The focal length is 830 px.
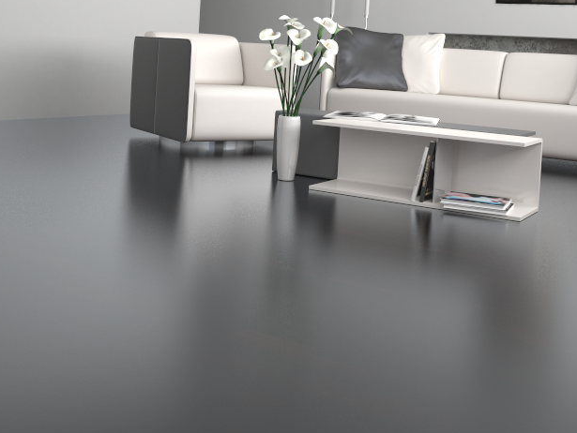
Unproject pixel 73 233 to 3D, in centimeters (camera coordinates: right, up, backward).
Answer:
(-69, -5, -274)

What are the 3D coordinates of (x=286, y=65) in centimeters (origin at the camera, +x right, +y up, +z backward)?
(-1, 69, -377)

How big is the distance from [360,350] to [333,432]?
15.4 inches

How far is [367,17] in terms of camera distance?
784 centimetres

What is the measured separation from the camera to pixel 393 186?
12.8 feet

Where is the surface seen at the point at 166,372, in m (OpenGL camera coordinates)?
(-0.23, -0.29, -1.68)

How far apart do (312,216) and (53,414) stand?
184 centimetres

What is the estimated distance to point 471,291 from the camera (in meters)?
2.35

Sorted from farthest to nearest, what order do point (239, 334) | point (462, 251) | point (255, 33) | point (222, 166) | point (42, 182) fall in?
point (255, 33) > point (222, 166) > point (42, 182) > point (462, 251) > point (239, 334)

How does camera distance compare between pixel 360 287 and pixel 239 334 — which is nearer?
pixel 239 334

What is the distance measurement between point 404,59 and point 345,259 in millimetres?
3633

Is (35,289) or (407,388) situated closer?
(407,388)

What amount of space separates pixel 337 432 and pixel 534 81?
4.58 meters

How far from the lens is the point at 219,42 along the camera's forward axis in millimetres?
5521

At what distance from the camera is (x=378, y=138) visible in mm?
3911

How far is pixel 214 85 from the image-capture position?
500cm

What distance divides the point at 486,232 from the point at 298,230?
706 mm

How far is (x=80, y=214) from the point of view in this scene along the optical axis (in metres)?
3.03

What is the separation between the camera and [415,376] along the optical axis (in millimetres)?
1733

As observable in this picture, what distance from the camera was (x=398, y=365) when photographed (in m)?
1.79

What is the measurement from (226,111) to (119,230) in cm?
222

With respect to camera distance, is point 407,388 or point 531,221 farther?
point 531,221

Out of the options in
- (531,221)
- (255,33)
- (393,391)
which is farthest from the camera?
(255,33)
